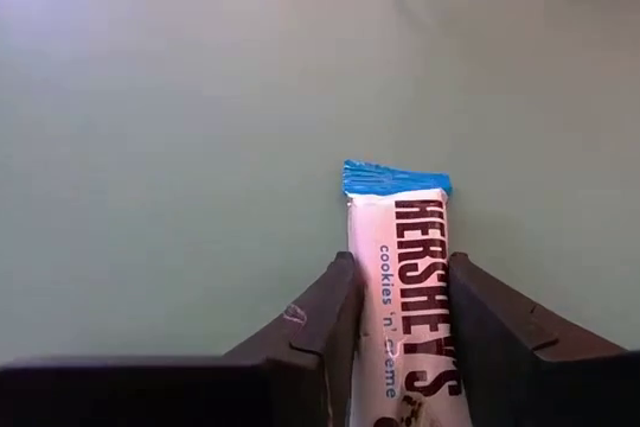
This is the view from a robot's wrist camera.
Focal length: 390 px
**Question:** how much to move the arm left or right and up or down so it lines up with the white-and-blue bar at (411, 301)
**Answer:** 1 millimeter right, 5 millimeters down

**Question:** the depth at the white-and-blue bar at (411, 301)?
**Answer:** 107 millimeters

